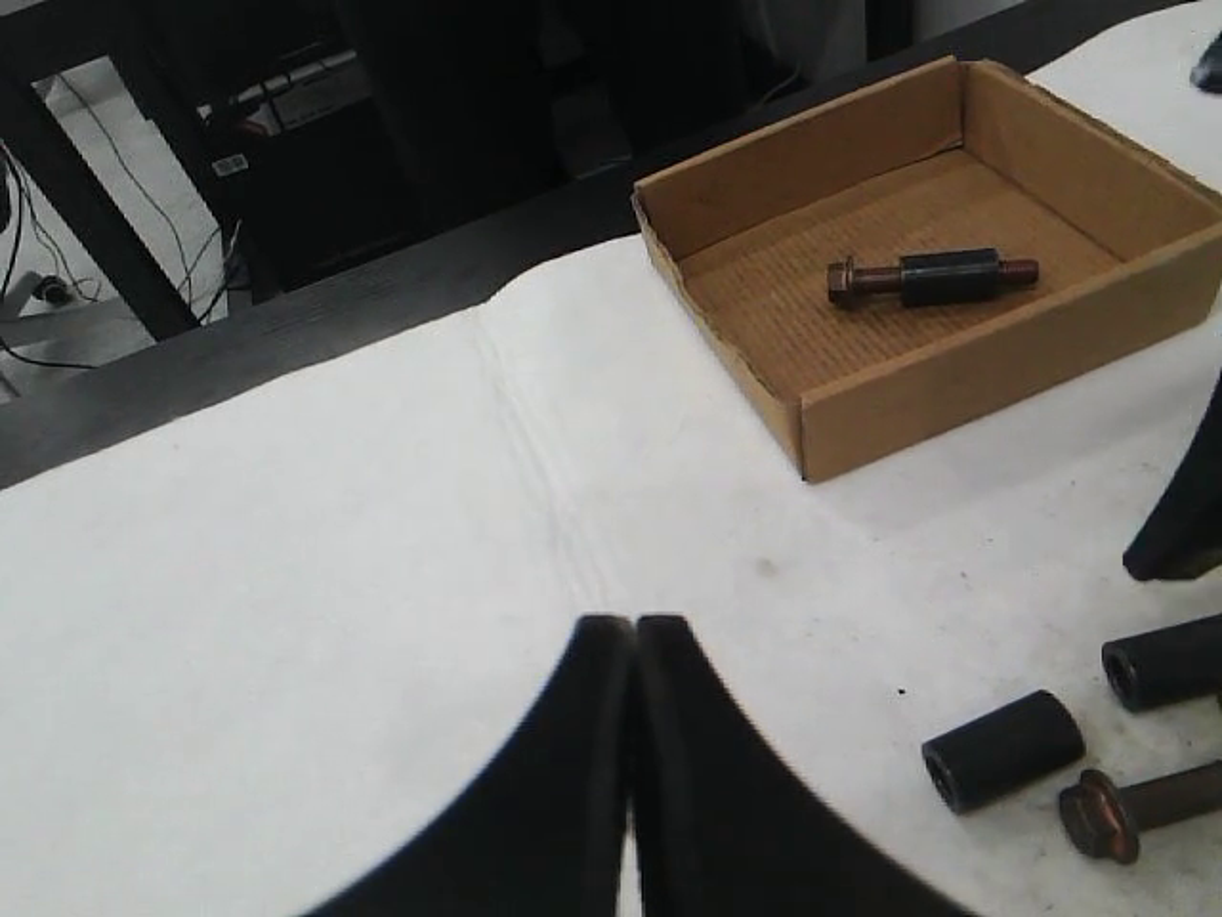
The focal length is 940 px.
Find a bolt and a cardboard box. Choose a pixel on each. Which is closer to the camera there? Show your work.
Bolt: at (1104, 816), depth ≈ 21.7 cm
Cardboard box: at (951, 153), depth ≈ 42.7 cm
Comparison: 21.7 < 42.7
Answer: bolt
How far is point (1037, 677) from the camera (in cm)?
25.4
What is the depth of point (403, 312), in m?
0.45
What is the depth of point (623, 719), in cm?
9.1
